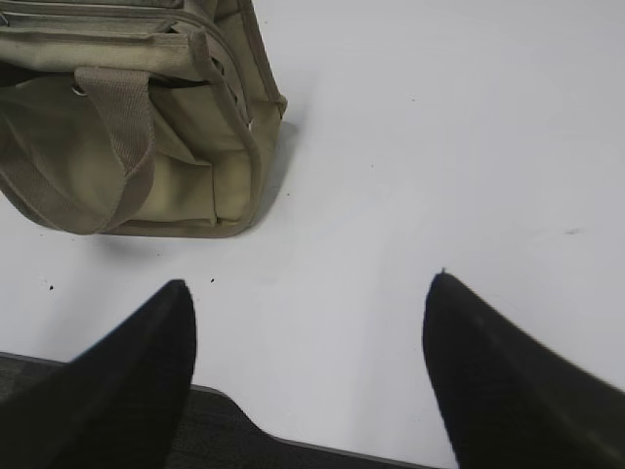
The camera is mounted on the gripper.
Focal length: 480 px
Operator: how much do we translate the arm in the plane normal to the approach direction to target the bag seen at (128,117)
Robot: Left by 0.112 m and up by 0.004 m
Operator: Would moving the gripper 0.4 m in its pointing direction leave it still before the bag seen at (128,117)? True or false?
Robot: False
